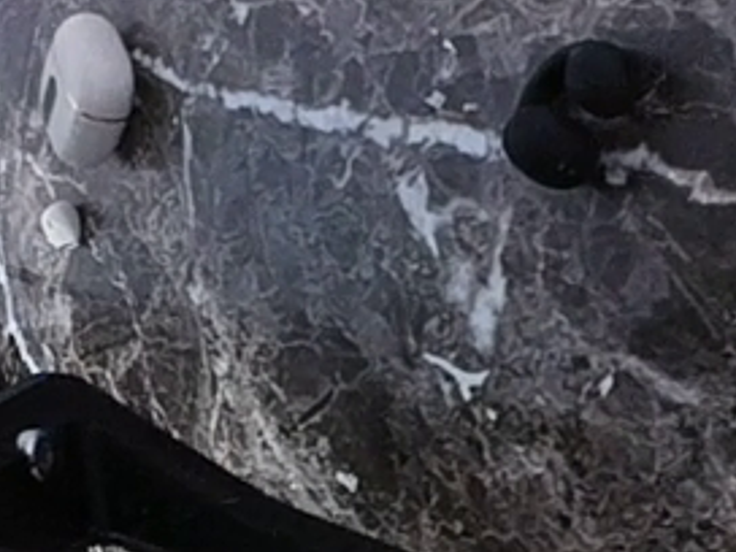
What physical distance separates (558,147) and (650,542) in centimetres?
6.8

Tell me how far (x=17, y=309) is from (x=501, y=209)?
31.0 centimetres

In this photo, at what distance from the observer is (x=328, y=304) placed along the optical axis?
218 mm

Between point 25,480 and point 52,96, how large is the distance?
22.5 cm

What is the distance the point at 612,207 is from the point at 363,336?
73 mm

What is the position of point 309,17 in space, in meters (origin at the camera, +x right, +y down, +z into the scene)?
(-0.015, -0.065, 0.226)

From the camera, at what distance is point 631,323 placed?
15.0cm

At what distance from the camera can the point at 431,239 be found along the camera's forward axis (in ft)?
0.622

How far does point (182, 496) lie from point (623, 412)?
0.246 feet

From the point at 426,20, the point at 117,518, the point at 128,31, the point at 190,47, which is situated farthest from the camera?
the point at 128,31

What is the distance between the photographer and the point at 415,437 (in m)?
0.193

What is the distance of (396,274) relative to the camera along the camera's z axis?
0.198 meters

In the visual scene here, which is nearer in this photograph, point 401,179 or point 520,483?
point 520,483

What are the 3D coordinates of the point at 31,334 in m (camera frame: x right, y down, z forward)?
(-0.151, 0.023, 0.399)

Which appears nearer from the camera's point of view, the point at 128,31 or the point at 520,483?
the point at 520,483

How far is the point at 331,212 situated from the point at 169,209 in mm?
87

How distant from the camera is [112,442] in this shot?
12.6cm

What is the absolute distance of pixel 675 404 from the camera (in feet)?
0.469

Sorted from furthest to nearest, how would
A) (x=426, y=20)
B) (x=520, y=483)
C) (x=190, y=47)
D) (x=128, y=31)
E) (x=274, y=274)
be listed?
1. (x=128, y=31)
2. (x=190, y=47)
3. (x=274, y=274)
4. (x=426, y=20)
5. (x=520, y=483)

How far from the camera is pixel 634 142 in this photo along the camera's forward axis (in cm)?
15.0

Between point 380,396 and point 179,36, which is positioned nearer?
point 380,396

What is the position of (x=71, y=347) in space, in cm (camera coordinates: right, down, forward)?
(-11.8, 2.6, 35.6)

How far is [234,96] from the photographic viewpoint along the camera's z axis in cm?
25.4
